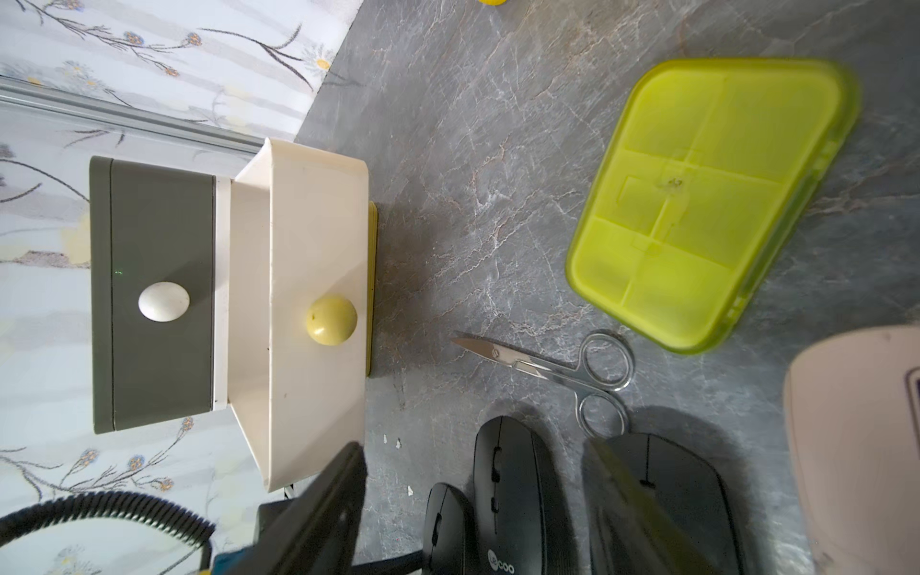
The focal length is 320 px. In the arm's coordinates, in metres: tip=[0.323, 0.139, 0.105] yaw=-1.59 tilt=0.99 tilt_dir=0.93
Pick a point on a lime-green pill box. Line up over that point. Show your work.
Lime-green pill box: pixel (707, 198)
Where the gripper would land: (624, 399)
Offset right in the picture ≈ 0.039 m
Offset up in the picture ≈ 0.079 m
Picture right, in the arm's axes = (cos(yaw), sin(yaw)) = (cos(-1.59), sin(-1.59)) = (-0.019, -1.000)
Picture up, in the arm's axes = (-sin(yaw), cos(yaw)) = (1.000, -0.019)
Move = offset right × picture right + offset up × picture up = 0.039 × (-0.019, -1.000) + 0.079 × (1.000, -0.019) = (0.078, -0.041) m
New position = tip + move = (0.323, 0.139) + (0.078, -0.041) = (0.401, 0.098) m
Distance to move = √(0.078² + (-0.041)²) = 0.088 m
Already lined up (within 0.02 m)? 0.088 ≥ 0.02, so no
